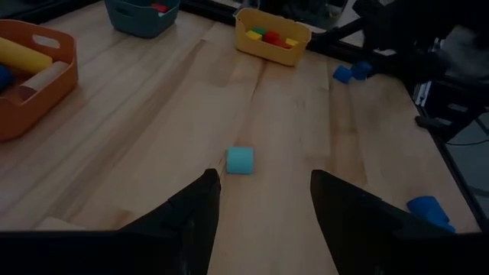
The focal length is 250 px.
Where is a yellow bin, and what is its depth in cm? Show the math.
Location: (252, 18)
Edge pixels: (235, 25), (305, 48)
Apparent size = sqrt((305 - 235)**2 + (48 - 25)**2) = 74 px
Physical size ~ 14.4 cm
Distance = focal length * physical size / apparent size = 250 * 14.4 / 74 = 48.6 cm
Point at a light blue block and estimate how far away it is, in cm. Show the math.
Location: (240, 161)
Edge pixels: (227, 160), (253, 160)
Apparent size = 253 - 227 = 26 px
Physical size ~ 3.0 cm
Distance = focal length * physical size / apparent size = 250 * 3.0 / 26 = 28.8 cm
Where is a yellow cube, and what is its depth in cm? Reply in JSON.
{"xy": [252, 34], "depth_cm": 51.9}
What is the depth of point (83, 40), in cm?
41.2
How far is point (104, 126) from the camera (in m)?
0.295
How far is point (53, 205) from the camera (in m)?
0.221
